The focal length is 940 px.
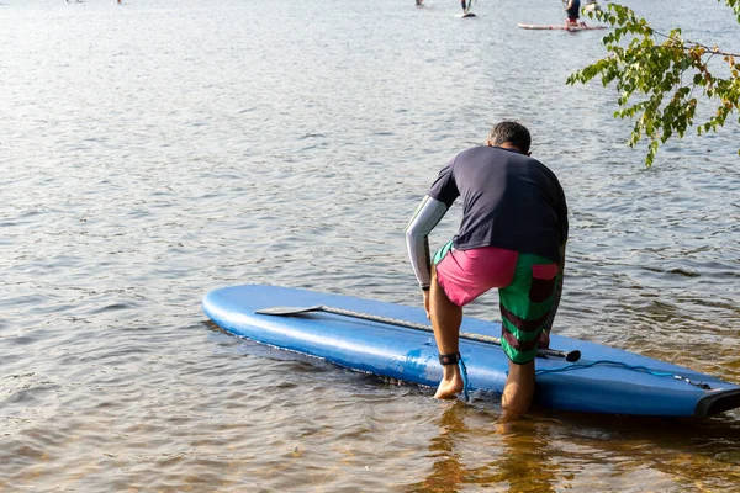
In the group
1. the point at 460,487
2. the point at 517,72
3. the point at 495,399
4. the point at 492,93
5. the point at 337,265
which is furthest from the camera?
the point at 517,72

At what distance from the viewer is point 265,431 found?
5.99 metres

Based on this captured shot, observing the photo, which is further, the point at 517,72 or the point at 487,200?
the point at 517,72

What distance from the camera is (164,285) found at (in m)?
9.45

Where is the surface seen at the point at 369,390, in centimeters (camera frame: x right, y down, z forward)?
(0, 101, 661)

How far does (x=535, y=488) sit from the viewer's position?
5.04 metres

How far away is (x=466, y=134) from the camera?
18.6 meters

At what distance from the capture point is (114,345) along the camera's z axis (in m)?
7.78

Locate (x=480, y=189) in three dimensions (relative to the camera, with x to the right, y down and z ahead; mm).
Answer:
(609, -316, 5199)

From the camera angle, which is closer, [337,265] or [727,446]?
[727,446]

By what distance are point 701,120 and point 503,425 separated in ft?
52.7

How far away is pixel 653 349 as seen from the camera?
739cm

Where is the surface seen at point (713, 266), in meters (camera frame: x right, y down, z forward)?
(3.51, 0.21, 9.62)

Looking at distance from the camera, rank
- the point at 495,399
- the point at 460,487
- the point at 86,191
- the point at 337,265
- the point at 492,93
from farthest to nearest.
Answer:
the point at 492,93 → the point at 86,191 → the point at 337,265 → the point at 495,399 → the point at 460,487

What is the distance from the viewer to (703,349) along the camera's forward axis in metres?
7.25

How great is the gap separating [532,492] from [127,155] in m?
13.1

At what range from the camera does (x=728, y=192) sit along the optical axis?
12969mm

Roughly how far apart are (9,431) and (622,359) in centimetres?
398

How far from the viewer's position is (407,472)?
210 inches

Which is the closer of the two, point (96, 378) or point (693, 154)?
point (96, 378)

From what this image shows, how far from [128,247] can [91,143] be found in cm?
782

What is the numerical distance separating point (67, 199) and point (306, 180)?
11.8 ft

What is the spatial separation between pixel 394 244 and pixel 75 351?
172 inches
